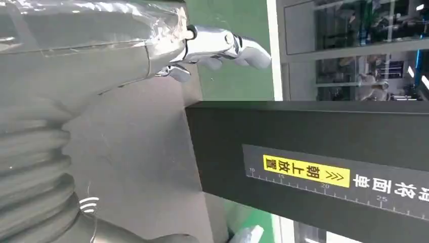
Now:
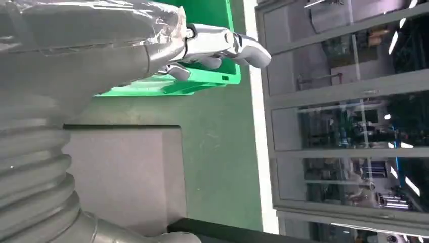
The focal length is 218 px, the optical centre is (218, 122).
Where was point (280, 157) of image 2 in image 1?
[292, 61]
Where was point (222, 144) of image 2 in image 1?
[234, 30]
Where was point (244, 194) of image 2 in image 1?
[257, 87]
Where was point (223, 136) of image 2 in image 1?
[234, 22]
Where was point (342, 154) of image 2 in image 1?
[359, 53]
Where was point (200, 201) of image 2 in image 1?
[214, 88]
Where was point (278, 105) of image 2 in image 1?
[293, 0]
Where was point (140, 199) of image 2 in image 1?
[154, 78]
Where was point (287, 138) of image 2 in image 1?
[300, 41]
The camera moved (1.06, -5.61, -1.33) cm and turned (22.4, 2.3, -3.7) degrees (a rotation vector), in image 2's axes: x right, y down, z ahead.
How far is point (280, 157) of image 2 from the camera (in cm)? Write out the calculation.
Same point in image 1: (292, 61)
Lens distortion: small
Without the rotation = (292, 61) rotated by (-22.4, -2.3, 3.7) degrees = (281, 152)
Parallax in y = 152 - 157 = -5 px, too small to triangulate
Depth by eye ≈ 251.5 cm
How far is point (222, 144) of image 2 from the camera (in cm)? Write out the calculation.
Same point in image 1: (234, 30)
Lens distortion: small
Without the rotation = (234, 30) rotated by (-22.4, -2.3, 3.7) degrees = (227, 121)
Parallax in y = 121 - 144 = -23 px
Pixels from centre = 121 - 122 = -1 px
Depth = (focal length * move down - pixels from centre * move ahead) / parallax = (218 * (-5.61) - (-1) * (-1.33)) / (-23) = (-1222.98 - 1.33) / (-23) = -1224.31 / (-23) = 53.2 cm
